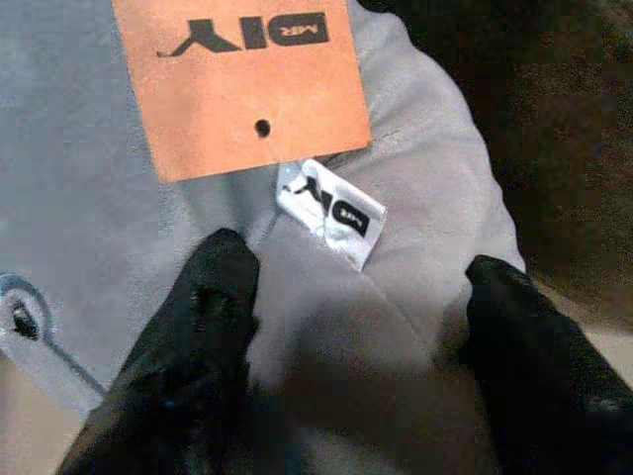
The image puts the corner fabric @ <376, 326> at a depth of 8.6 cm.
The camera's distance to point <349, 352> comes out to 8.4 cm.
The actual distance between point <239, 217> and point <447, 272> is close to 5.1 cm.
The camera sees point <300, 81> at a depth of 8.4 cm.
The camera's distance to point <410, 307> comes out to 8.9 cm.
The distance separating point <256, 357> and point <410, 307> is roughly 3.5 cm.
